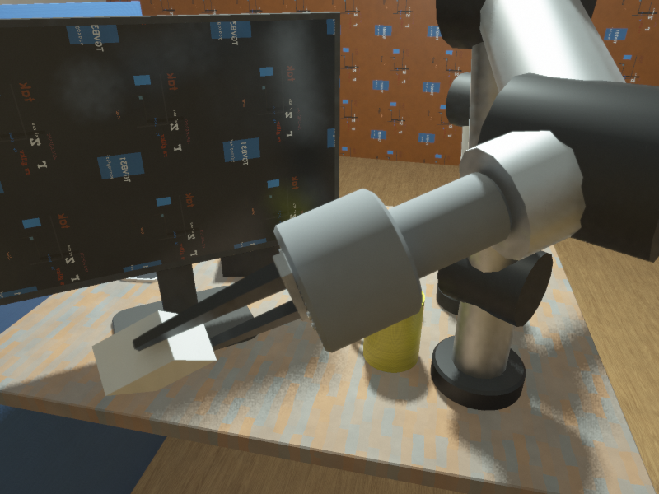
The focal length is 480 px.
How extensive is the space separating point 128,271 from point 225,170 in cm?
21.1

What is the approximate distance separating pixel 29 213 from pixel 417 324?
547mm

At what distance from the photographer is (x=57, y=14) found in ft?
3.07

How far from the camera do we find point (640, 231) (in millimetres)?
257

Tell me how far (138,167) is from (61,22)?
192 millimetres

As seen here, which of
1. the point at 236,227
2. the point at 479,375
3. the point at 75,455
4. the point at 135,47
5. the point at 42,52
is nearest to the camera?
the point at 42,52

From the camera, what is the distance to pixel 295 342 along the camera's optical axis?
30.61 inches

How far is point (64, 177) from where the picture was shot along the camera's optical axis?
0.63 meters

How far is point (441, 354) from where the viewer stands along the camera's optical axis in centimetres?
69.7

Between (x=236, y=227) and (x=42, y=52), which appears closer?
(x=42, y=52)

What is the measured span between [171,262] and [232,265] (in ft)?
0.66

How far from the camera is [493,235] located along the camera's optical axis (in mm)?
281

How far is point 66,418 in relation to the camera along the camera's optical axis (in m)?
1.07

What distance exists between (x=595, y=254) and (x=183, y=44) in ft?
8.43

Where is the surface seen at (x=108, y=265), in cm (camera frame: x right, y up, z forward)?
(-32.6, -2.7, 70.8)

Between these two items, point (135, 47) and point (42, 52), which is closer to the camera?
point (42, 52)

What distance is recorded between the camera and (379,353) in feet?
2.31

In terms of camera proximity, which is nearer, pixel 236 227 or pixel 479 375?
pixel 479 375

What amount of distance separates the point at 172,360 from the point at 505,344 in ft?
1.64

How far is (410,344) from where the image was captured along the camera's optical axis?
0.70m

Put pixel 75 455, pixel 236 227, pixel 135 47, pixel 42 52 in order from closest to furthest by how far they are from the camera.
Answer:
pixel 42 52 < pixel 135 47 < pixel 236 227 < pixel 75 455

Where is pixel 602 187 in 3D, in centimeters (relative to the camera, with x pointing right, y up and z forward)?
(14.8, 3.2, 26.0)

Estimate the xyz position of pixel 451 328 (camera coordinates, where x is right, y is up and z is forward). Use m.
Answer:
(0.204, -0.138, 0.807)
